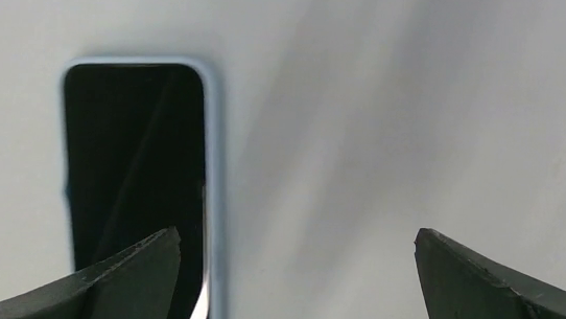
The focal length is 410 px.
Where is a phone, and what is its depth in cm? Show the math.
Position in the image: (143, 115)
Edges: (70, 212), (222, 205)
Span in pixels = sqrt((222 - 70)^2 + (212 - 205)^2) = 152 px
True span ≈ 7.7 cm
Depth = focal length * true span / span in pixels = 410 * 7.7 / 152 = 20.8 cm
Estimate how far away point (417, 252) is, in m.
0.149
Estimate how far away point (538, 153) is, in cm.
19.0
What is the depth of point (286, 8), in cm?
18.6
